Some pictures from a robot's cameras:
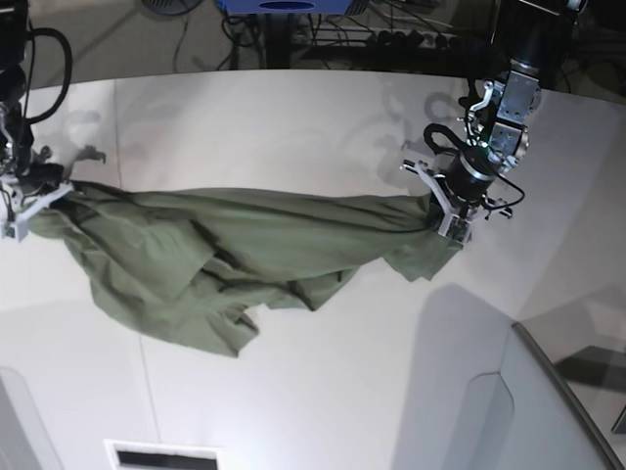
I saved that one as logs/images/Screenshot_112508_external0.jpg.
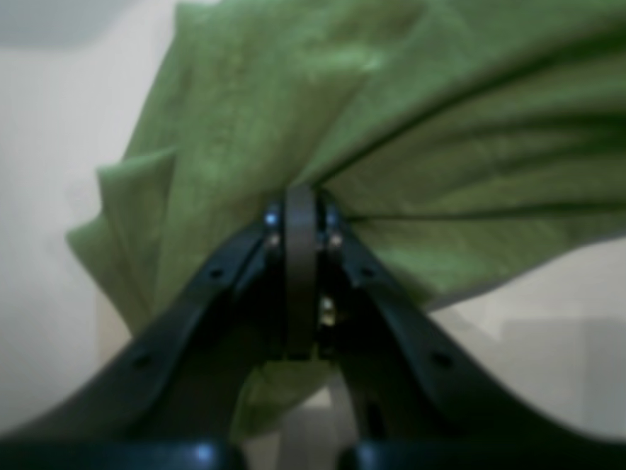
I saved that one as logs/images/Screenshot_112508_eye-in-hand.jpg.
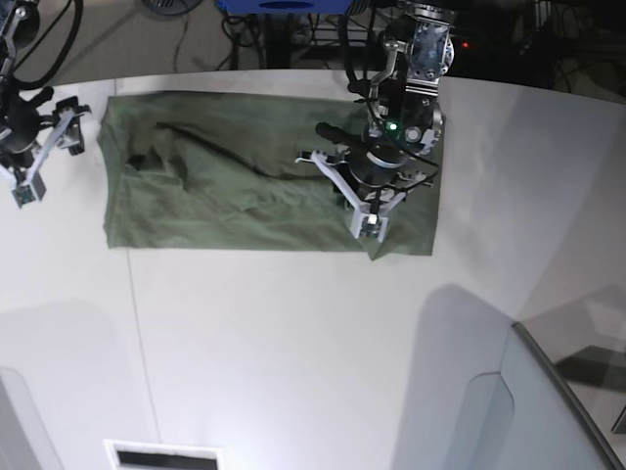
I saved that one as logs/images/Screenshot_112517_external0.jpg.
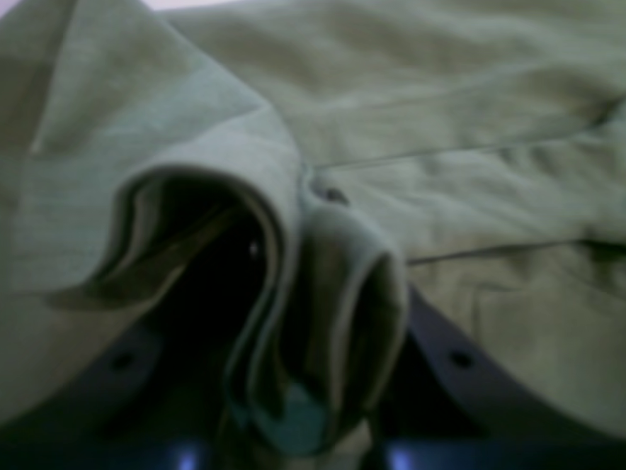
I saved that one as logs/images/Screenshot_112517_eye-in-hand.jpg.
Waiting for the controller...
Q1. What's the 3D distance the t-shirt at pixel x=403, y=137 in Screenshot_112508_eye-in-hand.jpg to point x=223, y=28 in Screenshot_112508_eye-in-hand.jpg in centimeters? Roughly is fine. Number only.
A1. 7

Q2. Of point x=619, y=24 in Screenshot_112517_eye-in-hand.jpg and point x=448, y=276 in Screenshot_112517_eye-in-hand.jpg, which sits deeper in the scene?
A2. point x=619, y=24 in Screenshot_112517_eye-in-hand.jpg

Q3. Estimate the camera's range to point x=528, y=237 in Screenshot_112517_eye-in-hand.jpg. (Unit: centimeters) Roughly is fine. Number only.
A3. 13

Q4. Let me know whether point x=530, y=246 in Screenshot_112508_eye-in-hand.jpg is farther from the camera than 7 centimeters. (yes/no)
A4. yes

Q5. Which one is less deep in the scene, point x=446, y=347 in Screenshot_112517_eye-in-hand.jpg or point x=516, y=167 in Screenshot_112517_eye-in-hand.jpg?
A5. point x=446, y=347 in Screenshot_112517_eye-in-hand.jpg

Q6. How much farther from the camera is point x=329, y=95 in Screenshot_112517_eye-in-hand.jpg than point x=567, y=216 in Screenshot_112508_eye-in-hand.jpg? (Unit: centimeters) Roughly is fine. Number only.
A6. 3

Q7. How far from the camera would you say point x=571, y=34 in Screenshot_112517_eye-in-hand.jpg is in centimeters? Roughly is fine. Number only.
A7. 16

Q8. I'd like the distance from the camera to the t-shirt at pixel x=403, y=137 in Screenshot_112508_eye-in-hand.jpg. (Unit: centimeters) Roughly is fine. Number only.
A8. 11

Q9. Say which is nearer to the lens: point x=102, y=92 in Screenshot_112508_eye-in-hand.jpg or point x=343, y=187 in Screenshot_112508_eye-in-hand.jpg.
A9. point x=343, y=187 in Screenshot_112508_eye-in-hand.jpg

